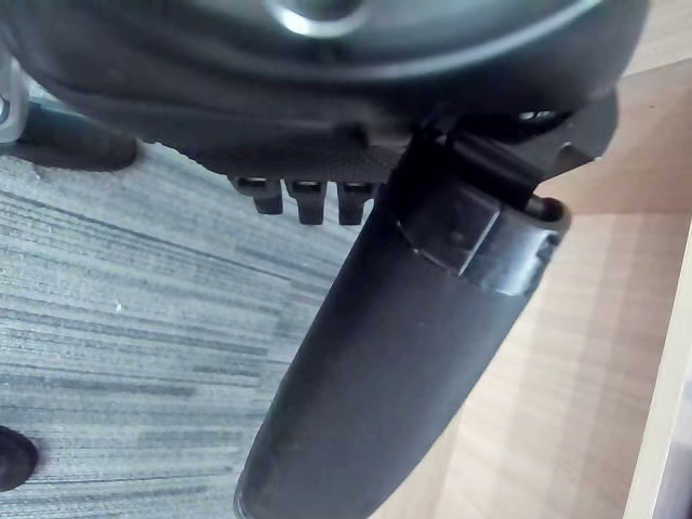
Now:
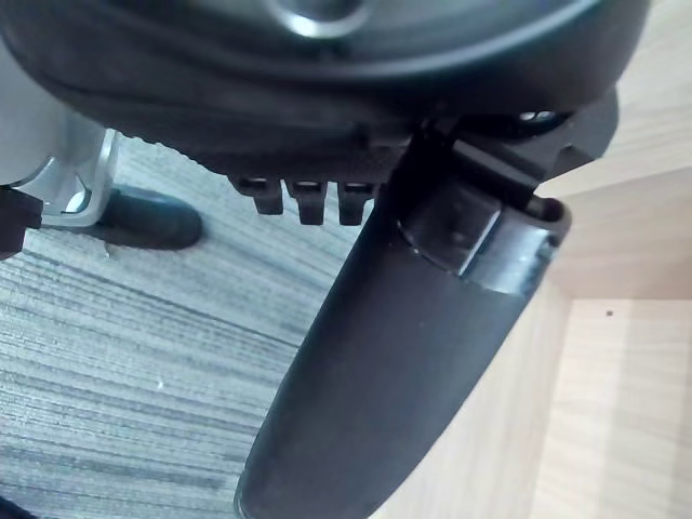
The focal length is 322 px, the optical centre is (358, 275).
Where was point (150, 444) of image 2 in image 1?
[118, 362]
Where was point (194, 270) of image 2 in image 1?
[135, 193]
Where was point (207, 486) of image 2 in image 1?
[180, 393]
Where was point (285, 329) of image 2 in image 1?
[241, 252]
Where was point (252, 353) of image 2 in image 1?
[209, 275]
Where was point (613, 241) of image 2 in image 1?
hidden
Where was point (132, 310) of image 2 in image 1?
[76, 235]
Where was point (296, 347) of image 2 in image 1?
[253, 269]
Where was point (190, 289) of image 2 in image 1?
[135, 212]
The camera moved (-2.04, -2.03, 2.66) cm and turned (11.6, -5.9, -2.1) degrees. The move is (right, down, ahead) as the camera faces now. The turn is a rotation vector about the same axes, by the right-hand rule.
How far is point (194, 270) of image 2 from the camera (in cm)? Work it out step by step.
Match in image 1: (135, 193)
Lens distortion: small
Corrected for the turn = (135, 193) rotated by (-11.6, 5.9, 2.1) degrees = (188, 256)
Parallax in y = 256 - 270 = -14 px
Pixels from centre = 256 - 275 = -19 px
Depth = (focal length * move down - pixels from centre * move ahead) / parallax = (322 * (-2.03) - (-19) * 2.66) / (-14) = (-653.66 - (-50.54)) / (-14) = -603.12 / (-14) = 43.1 cm
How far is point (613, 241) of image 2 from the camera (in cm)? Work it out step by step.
Match in image 1: hidden, so can't triangulate
Depth ~ 46.1 cm
